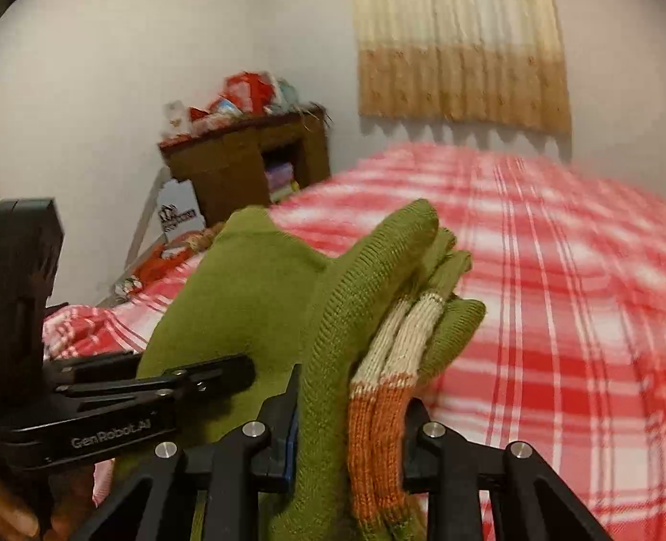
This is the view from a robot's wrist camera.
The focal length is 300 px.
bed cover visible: Yes.
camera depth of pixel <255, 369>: 145 mm.
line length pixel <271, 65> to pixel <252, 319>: 2742 mm.
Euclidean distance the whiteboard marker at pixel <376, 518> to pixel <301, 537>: No whiteboard marker in this image.
